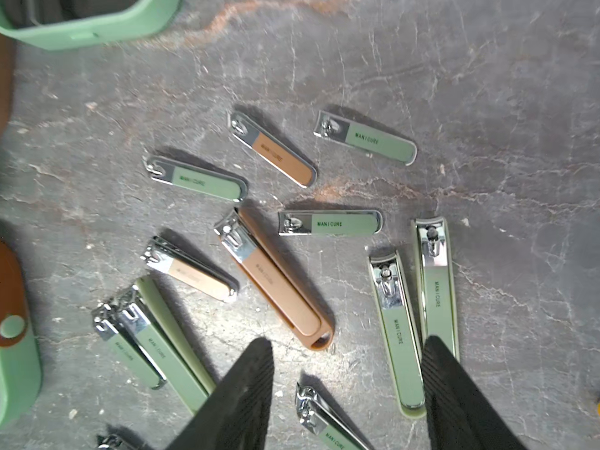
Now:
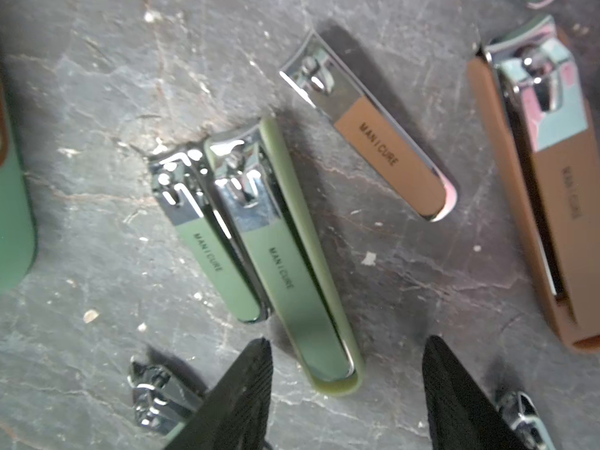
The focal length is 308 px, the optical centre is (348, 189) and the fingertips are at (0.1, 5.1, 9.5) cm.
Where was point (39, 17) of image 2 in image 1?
[42, 260]
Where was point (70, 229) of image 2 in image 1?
[59, 361]
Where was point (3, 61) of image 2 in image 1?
[26, 284]
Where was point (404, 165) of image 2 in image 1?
[203, 281]
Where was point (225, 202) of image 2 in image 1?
[125, 322]
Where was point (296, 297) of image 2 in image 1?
[168, 362]
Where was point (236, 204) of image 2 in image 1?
[129, 321]
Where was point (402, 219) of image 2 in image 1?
[218, 306]
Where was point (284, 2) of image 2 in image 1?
[143, 225]
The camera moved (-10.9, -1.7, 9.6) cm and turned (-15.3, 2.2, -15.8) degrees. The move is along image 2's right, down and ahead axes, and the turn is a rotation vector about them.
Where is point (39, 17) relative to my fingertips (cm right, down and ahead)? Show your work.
Same point in image 1: (42, 260)
Lens distortion: small, but non-square pixels can throw off triangulation
Depth ≈ 8.7 cm
Right of the camera ≈ -8.8 cm
Down from the camera ≈ -4.5 cm
Offset = (right, down, depth) − fingertips = (-8.8, -4.5, 8.7) − (0.1, 5.1, 9.5) = (-8.9, -9.6, -0.8) cm
Between the fingers? no
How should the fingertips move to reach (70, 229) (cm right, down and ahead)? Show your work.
Same point in image 1: (59, 361)
Lens distortion: small, but non-square pixels can throw off triangulation
Depth ≈ 10.2 cm
Right of the camera = (x − centre x) × depth / focal length = (70 − 348) × 10.2 / 308 = -9.2 cm
Down from the camera = (y − centre y) × depth / focal length = (229 − 189) × 10.2 / 308 = 1.3 cm
Offset = (right, down, depth) − fingertips = (-9.2, 1.3, 10.2) − (0.1, 5.1, 9.5) = (-9.3, -3.8, 0.7) cm
Between the fingers? no
